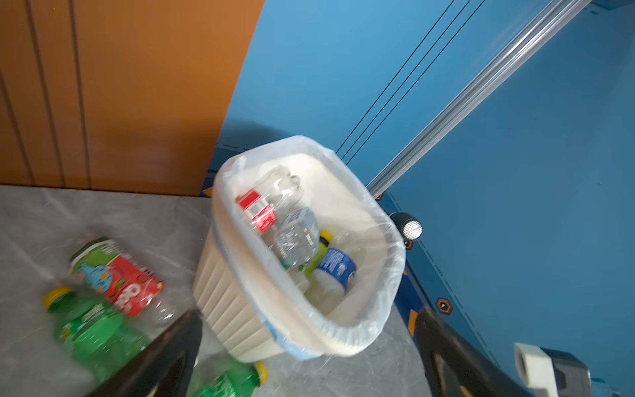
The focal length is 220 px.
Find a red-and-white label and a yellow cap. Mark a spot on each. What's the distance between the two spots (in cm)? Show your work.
Red-and-white label: at (259, 210), depth ≈ 32.1 cm
Yellow cap: at (58, 292), depth ≈ 31.4 cm
Offset across the image ≈ 30.3 cm
Depth offset = 32.1 - 31.4 = 0.7 cm
Straight-line distance = √(offset across the image² + depth offset²) = √(30.3² + 0.7²) = 30.3 cm
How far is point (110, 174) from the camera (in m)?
0.442
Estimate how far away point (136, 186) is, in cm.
48.4
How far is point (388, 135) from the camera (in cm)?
66.9
